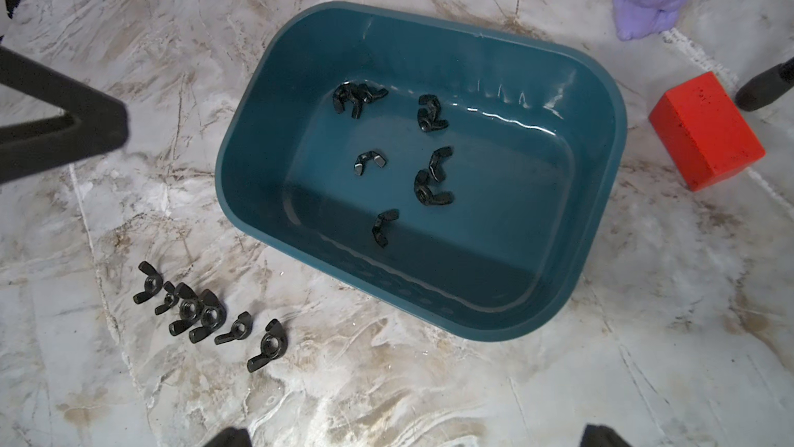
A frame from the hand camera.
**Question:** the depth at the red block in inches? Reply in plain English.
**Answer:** Close to 8.1 inches.

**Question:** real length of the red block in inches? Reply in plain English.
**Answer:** I'd put the red block at 2.4 inches.

